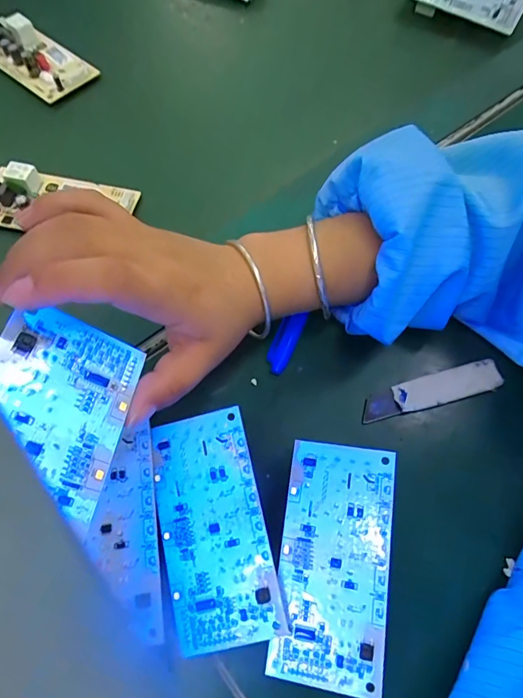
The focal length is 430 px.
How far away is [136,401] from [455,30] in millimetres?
458

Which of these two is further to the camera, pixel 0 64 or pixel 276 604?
pixel 0 64

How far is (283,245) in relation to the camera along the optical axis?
251 mm

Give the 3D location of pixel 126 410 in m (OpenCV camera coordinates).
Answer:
(-0.058, 0.027, 0.185)

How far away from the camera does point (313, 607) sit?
215 millimetres

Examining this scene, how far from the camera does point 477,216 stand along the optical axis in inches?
9.60

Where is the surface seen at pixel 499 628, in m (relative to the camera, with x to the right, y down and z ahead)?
(0.113, 0.134, 0.203)

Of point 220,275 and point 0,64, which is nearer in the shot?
point 220,275

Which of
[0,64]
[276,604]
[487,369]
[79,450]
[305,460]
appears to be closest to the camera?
[79,450]

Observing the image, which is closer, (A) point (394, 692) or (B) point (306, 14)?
(A) point (394, 692)

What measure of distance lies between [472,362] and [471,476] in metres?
0.07

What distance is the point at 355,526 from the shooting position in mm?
225

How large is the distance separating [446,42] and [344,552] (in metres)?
0.47

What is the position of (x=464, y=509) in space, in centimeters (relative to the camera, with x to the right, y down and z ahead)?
(12.0, 9.5, 25.3)

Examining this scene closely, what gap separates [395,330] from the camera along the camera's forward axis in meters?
0.26

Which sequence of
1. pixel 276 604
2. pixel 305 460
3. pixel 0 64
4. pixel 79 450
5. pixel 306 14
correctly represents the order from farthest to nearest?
pixel 306 14 → pixel 0 64 → pixel 305 460 → pixel 276 604 → pixel 79 450

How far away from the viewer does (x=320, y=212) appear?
290 millimetres

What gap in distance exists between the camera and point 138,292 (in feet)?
0.57

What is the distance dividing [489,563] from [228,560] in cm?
14.6

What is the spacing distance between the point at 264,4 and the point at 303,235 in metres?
0.34

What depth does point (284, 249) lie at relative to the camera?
250 mm

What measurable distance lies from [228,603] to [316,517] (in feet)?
0.20

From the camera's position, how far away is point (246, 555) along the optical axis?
0.22 metres
